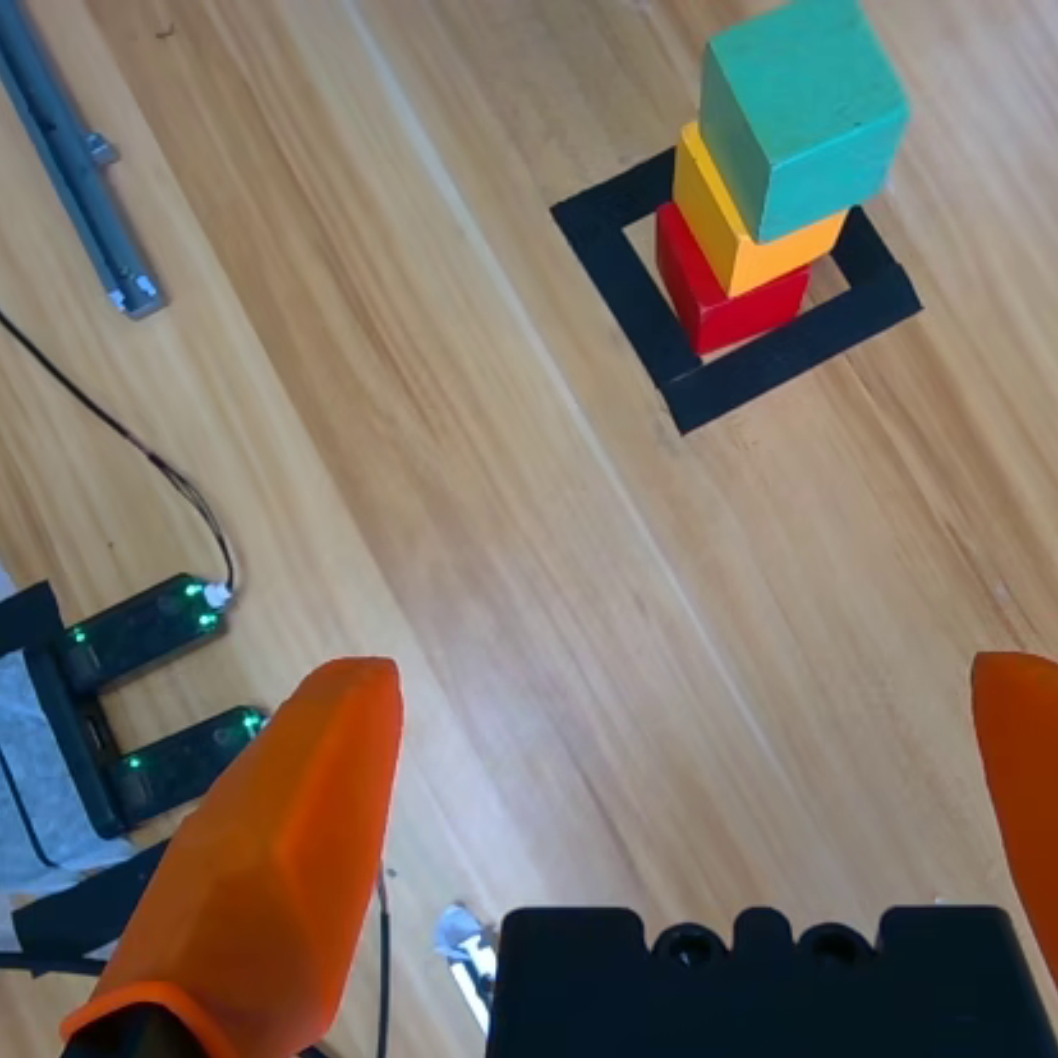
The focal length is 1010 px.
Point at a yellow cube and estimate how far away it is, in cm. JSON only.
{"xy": [742, 261], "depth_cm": 30.4}
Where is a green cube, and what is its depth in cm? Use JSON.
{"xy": [806, 108], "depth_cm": 25.3}
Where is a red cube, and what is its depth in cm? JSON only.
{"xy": [719, 320], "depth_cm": 34.5}
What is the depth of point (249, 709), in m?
0.348
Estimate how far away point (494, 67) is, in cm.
38.3
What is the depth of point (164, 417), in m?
0.368
